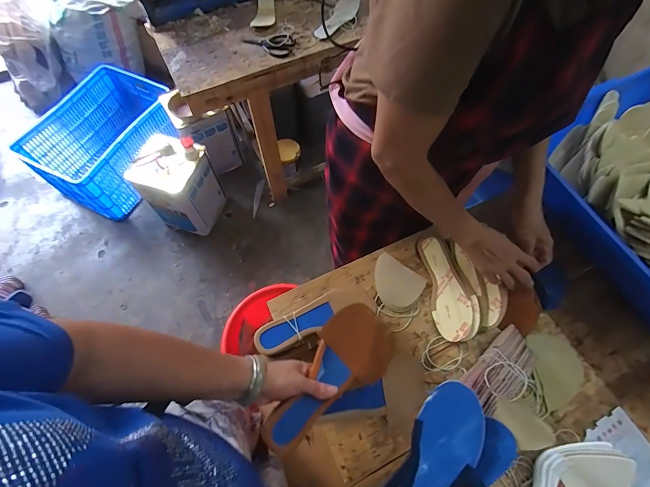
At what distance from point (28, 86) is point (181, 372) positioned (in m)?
2.410

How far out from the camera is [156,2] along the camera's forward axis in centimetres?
114.7

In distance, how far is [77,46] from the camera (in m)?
1.782

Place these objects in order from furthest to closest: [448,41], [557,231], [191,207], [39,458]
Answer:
[191,207] → [557,231] → [448,41] → [39,458]

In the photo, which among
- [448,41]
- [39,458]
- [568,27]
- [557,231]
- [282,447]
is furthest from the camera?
[557,231]

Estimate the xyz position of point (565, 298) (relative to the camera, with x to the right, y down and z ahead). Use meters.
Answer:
(0.502, 0.116, 0.721)

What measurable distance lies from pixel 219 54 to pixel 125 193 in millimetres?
894

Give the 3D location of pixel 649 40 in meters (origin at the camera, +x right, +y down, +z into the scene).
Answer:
(1.115, -0.699, 1.186)

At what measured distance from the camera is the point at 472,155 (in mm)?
519

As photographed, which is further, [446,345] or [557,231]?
[557,231]

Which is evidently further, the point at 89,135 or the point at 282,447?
the point at 89,135

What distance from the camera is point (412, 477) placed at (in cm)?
43.4

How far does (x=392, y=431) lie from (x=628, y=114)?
0.892m

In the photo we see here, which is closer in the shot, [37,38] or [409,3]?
[409,3]

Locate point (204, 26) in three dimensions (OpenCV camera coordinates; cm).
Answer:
(-41.1, -74.0, 117.7)

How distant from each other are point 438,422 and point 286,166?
1.344 m

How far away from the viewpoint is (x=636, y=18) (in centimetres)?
114.7

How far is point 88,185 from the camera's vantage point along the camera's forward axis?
4.793 feet

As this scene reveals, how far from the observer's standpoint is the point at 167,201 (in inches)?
54.53

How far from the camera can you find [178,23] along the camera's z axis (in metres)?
1.150

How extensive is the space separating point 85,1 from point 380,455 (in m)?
2.293

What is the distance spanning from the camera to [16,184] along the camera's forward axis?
1.845 meters

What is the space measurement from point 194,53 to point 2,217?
4.764ft
